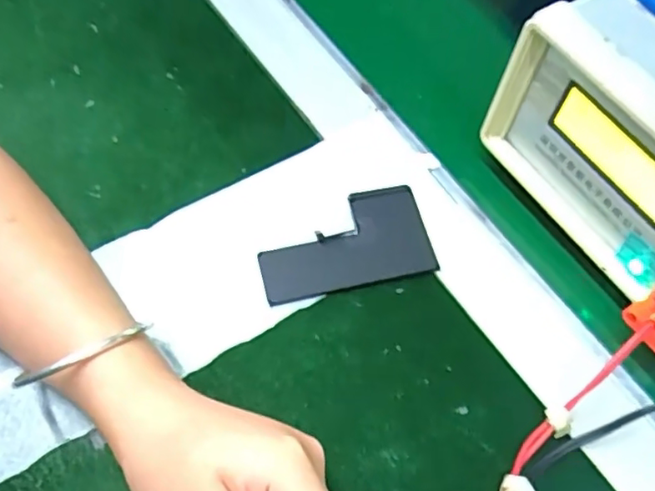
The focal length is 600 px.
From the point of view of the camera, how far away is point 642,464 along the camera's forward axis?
0.959 ft

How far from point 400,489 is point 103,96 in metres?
0.301

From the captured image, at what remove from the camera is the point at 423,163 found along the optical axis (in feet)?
1.272

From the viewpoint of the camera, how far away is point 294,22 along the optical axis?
0.442 meters

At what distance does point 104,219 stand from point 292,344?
5.15 inches

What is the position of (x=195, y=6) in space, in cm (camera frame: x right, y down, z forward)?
(-9.2, -16.5, 44.5)

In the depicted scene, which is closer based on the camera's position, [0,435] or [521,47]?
[0,435]

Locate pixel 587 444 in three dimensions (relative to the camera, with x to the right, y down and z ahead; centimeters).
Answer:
(12.9, 10.0, 28.9)

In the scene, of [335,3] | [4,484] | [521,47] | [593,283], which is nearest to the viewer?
[4,484]

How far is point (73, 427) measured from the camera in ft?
0.939

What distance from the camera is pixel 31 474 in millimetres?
274

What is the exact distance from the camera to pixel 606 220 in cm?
32.8

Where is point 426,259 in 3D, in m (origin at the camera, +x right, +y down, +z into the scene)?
(0.057, 0.010, 0.345)

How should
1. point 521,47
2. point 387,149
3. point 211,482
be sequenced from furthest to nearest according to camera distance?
point 387,149 > point 521,47 > point 211,482

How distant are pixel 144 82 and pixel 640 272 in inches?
12.59

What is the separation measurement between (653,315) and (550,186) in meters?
0.097

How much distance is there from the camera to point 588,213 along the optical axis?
337 millimetres

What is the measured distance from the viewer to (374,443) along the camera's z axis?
28.9 cm

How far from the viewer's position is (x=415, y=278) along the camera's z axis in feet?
1.116

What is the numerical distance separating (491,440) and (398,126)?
21.3 centimetres

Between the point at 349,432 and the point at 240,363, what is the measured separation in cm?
6.7

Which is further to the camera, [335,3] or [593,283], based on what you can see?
[335,3]

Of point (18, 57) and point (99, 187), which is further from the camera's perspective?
point (18, 57)
